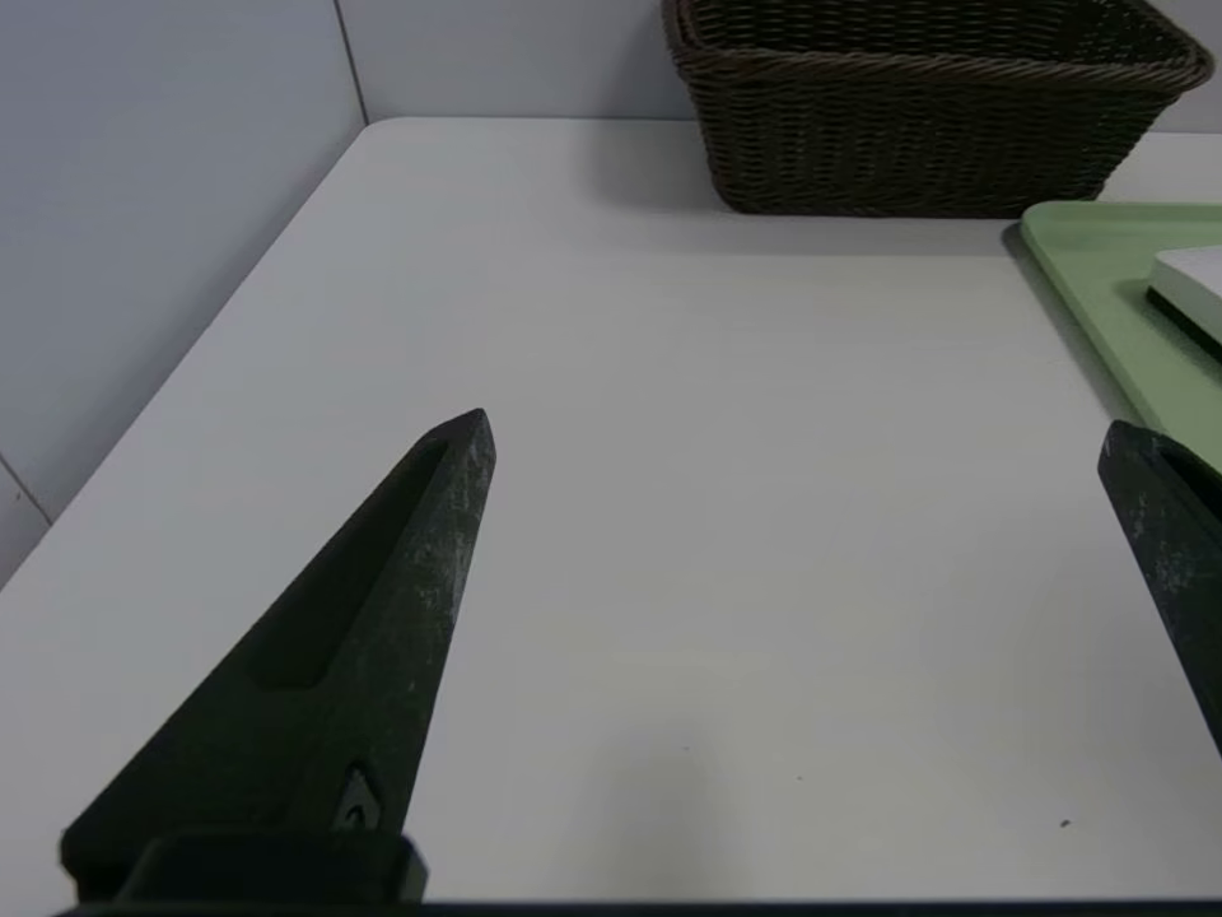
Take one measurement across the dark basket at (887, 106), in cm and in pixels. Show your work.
Actual span ≈ 25.2 cm
Opposite edges: (696, 108), (1164, 108)
Span in the image = 1164 - 696 = 468 px
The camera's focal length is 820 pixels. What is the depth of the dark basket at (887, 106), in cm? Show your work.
Distance from the camera = focal length · actual span / span in the image = 820 · 25.2 / 468 = 44.2 cm
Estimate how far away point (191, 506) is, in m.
0.30
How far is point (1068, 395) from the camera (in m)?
0.37
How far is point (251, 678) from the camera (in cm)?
7.4
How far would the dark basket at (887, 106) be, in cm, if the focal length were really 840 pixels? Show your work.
Distance from the camera = focal length · actual span / span in the image = 840 · 25.2 / 468 = 45.2 cm
